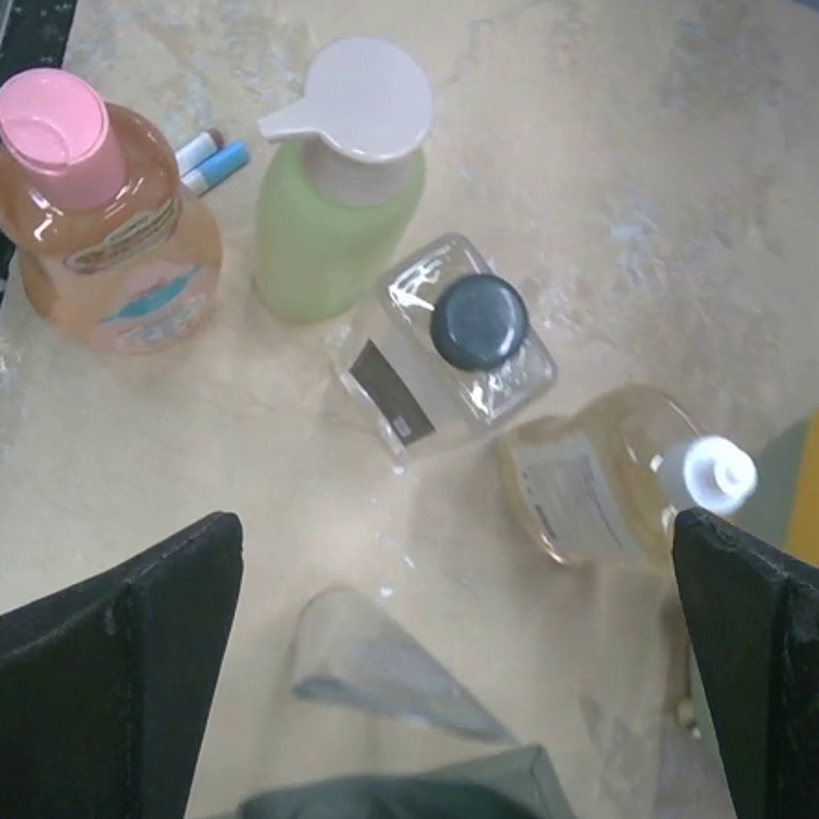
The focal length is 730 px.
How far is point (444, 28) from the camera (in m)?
0.470
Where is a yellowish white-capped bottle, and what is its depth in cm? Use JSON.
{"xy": [599, 481], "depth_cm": 32.7}
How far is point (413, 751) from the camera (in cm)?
42.0
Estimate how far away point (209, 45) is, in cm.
42.7
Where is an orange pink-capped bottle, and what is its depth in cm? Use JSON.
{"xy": [119, 243], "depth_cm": 25.1}
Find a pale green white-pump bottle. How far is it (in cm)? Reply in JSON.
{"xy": [344, 182], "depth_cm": 27.7}
